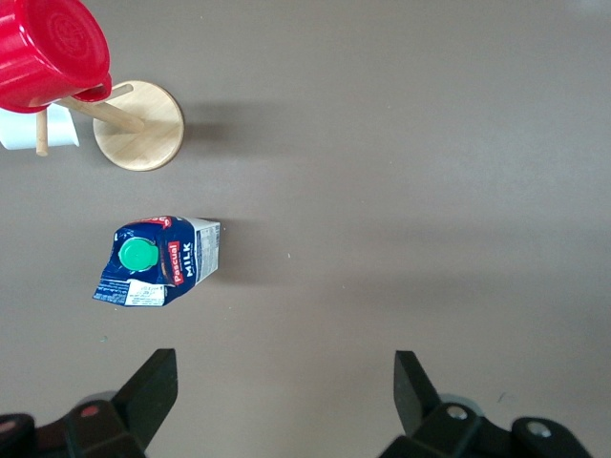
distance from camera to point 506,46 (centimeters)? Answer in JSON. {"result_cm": 52.6}
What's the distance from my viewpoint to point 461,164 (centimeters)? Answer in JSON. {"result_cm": 54.2}
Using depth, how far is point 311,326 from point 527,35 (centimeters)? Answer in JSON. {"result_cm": 52.8}
